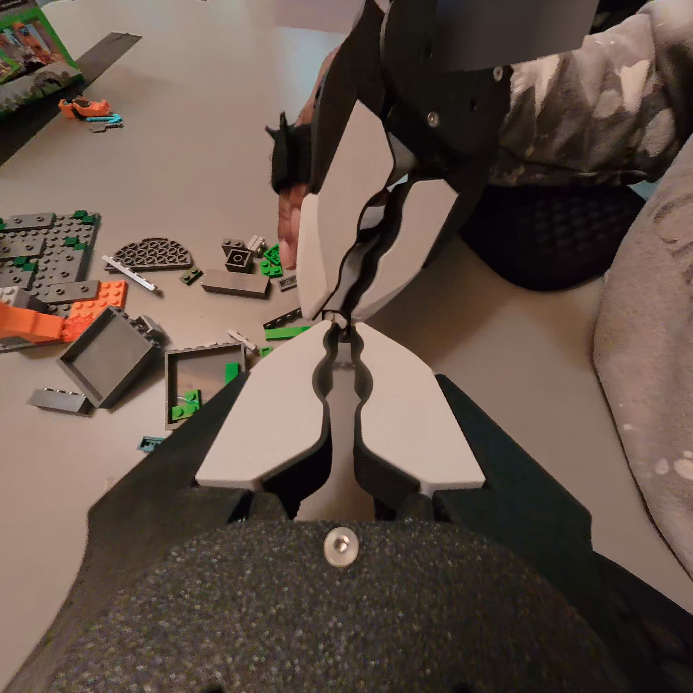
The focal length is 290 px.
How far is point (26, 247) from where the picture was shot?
8.91 inches

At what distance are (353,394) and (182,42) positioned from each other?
0.57 meters

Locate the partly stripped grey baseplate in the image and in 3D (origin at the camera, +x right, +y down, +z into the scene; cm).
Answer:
[48,255], at (-23.5, -7.2, 23.0)

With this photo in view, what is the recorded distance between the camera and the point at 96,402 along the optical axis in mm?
176

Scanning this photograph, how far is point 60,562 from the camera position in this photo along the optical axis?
0.15 metres

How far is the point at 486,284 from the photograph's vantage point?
0.788 feet

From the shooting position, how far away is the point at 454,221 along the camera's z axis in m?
0.15

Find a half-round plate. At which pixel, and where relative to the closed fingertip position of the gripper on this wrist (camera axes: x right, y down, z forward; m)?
(153, 255), offset (-0.155, -0.064, 0.091)

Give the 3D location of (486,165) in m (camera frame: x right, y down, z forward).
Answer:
(0.073, -0.094, 0.151)

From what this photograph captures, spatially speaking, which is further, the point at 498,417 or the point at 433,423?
the point at 498,417

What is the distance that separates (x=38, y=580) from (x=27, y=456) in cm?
6.6

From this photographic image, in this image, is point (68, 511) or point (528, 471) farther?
point (68, 511)

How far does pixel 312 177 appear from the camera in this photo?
12.0 cm

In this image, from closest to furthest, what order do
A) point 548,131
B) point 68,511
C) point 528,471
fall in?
point 528,471 → point 68,511 → point 548,131

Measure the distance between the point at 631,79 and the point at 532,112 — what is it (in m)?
0.07

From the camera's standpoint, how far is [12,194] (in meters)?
0.26

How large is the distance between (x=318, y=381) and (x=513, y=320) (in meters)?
0.19

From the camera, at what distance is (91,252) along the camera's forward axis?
236mm

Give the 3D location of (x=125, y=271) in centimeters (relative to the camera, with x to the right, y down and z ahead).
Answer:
(-16.5, -5.6, 21.7)
